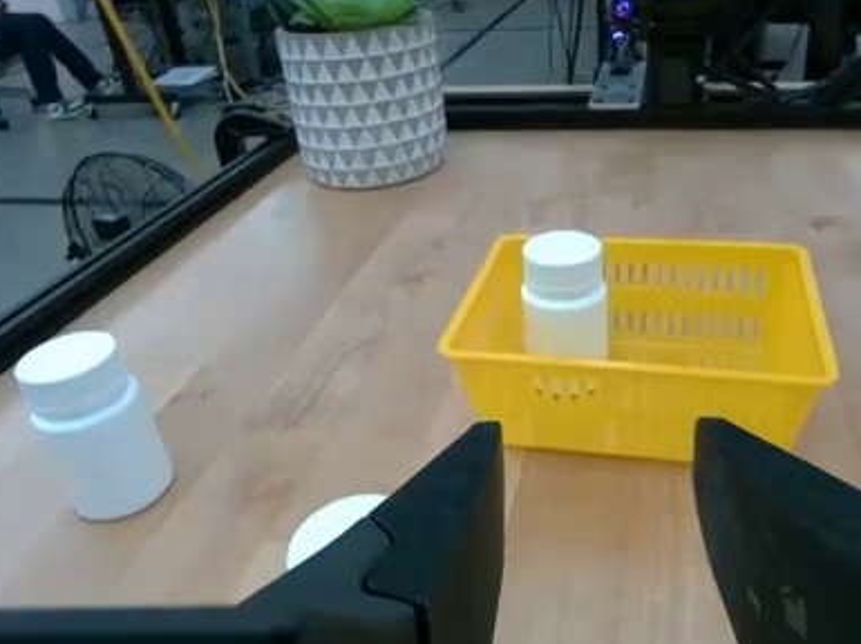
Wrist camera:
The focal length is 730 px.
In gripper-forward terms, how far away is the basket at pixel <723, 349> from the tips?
24.6 cm
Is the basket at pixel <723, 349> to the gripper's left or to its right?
right
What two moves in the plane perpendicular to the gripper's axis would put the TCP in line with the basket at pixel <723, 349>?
right: 8.9 cm, then down: 8.7 cm
